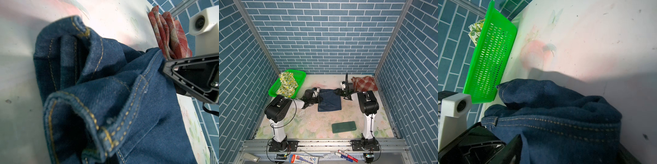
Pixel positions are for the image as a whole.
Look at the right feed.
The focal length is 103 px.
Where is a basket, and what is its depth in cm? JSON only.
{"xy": [488, 55], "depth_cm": 34.6}
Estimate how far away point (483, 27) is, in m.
0.302
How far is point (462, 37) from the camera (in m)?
0.539
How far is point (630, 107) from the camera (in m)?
0.090
